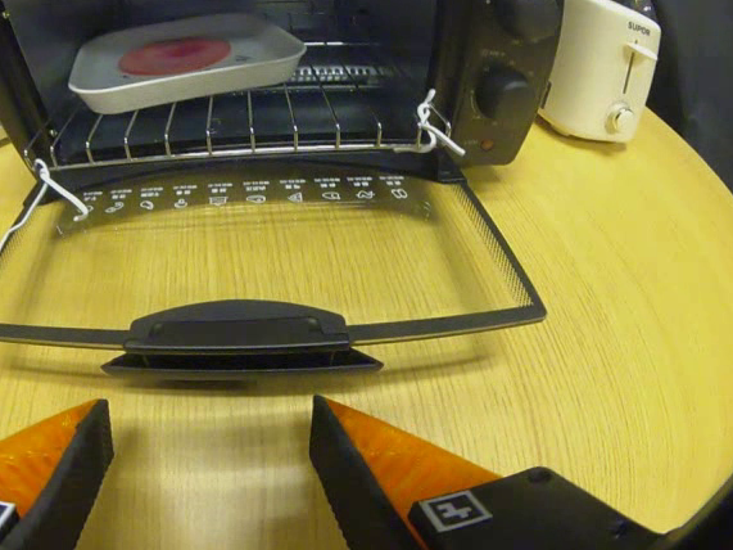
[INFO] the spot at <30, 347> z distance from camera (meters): 0.162
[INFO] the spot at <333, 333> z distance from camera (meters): 0.150
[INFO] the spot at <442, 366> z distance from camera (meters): 0.201
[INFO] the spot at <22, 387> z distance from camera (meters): 0.148
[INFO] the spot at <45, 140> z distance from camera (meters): 0.184
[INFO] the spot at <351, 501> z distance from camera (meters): 0.104
